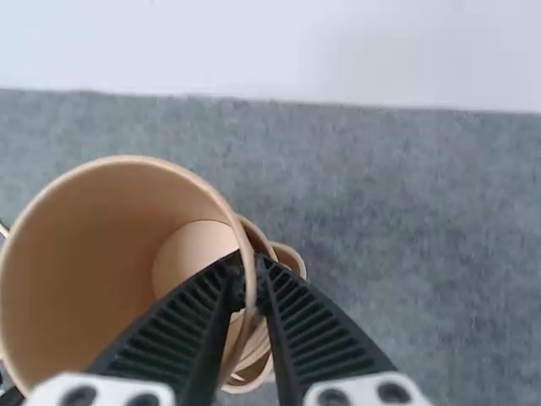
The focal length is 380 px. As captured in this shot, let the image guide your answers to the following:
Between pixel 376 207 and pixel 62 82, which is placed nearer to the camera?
pixel 376 207

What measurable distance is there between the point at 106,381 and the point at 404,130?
400 mm

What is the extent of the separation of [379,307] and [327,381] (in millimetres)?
268

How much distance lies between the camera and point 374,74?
1.381 feet

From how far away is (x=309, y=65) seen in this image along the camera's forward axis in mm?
421

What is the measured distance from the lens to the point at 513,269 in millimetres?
341

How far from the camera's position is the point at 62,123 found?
1.536 feet

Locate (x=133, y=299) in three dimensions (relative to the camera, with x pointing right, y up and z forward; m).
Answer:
(-0.070, -0.046, 0.183)

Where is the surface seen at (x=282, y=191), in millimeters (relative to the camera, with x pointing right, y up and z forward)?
(4, 13, 394)

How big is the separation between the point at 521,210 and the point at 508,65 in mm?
152

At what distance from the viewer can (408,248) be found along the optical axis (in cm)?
35.5

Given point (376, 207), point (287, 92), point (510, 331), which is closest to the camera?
point (510, 331)

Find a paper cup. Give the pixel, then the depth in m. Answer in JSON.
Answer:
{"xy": [93, 253], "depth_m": 0.165}

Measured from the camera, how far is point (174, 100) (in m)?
0.467

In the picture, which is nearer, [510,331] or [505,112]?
[510,331]

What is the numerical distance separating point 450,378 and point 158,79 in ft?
1.453

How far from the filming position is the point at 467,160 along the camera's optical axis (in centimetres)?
39.4

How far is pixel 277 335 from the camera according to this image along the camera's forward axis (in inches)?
3.89
